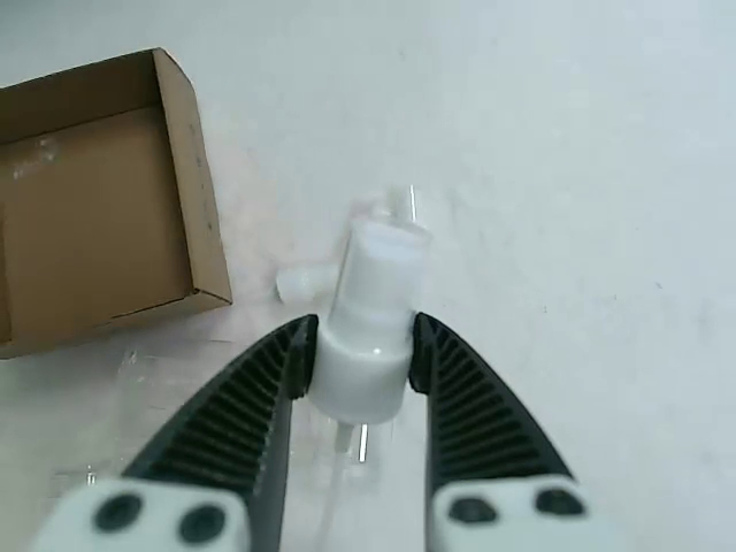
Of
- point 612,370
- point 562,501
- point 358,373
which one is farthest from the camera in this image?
point 612,370

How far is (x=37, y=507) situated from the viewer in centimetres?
31.4

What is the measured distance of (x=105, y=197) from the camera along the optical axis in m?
0.359

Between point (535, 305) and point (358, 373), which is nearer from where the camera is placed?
point (358, 373)

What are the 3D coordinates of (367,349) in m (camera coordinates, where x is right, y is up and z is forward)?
(-0.002, -0.018, 0.130)

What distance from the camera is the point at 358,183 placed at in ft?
1.152

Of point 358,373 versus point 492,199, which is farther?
point 492,199

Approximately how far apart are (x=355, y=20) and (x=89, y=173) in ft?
0.717

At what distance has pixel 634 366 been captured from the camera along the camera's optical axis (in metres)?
0.315

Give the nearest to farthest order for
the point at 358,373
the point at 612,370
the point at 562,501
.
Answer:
the point at 562,501, the point at 358,373, the point at 612,370

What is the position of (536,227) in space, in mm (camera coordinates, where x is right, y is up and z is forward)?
(104, 32, 337)

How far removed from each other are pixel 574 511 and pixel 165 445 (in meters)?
0.066

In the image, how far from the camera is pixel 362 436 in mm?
316

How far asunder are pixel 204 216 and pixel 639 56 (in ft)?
1.021

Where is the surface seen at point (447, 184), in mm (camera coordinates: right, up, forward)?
(48, 61, 347)

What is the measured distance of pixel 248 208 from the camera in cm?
35.2

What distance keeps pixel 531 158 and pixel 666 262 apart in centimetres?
10.7

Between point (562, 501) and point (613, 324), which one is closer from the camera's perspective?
point (562, 501)

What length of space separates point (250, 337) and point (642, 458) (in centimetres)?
24.7

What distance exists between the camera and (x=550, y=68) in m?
0.360

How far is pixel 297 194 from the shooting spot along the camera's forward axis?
1.155 ft

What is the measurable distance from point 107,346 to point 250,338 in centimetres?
9.2

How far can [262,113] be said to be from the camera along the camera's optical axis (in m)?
0.367
